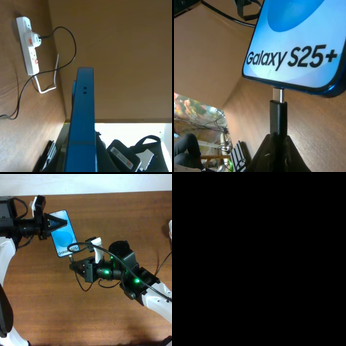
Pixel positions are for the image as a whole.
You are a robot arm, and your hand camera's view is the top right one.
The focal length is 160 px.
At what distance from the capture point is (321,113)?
1.121 feet

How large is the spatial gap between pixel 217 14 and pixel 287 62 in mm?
727

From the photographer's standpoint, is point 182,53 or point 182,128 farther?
point 182,128

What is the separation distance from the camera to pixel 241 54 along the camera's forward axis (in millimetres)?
806

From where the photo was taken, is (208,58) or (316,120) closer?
(316,120)

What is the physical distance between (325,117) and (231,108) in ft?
1.740

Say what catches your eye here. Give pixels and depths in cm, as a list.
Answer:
- charger [277,117]: 8.9 cm

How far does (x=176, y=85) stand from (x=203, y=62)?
163mm

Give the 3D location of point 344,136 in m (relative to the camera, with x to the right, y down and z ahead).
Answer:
(0.162, 0.097, 0.278)

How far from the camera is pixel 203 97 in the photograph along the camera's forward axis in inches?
32.57

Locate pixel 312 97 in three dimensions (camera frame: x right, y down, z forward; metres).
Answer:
(0.135, 0.029, 0.382)

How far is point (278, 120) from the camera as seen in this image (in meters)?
0.088

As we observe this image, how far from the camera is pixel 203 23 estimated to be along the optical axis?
0.703m

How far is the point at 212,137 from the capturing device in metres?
2.557

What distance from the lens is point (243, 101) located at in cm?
69.2

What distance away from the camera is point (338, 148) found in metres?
0.278

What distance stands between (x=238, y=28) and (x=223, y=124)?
2.152m

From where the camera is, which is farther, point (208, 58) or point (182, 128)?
point (182, 128)
